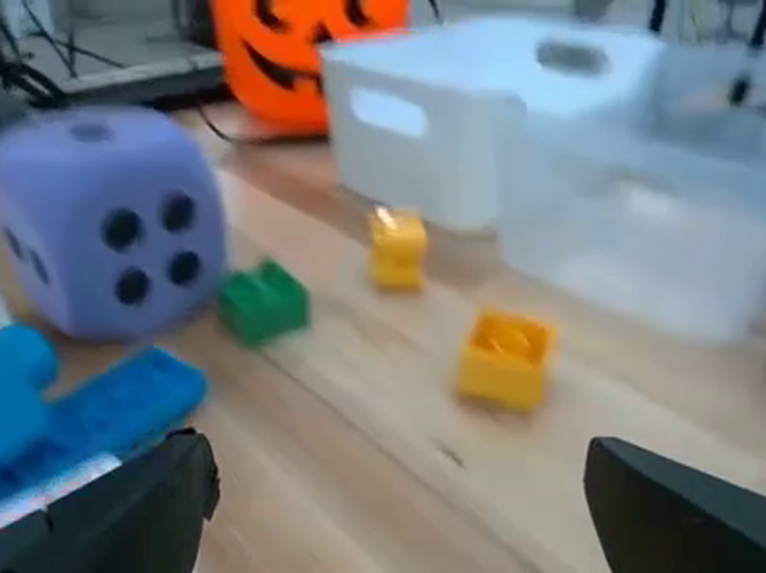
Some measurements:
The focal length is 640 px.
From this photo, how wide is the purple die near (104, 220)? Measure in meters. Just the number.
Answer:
0.095
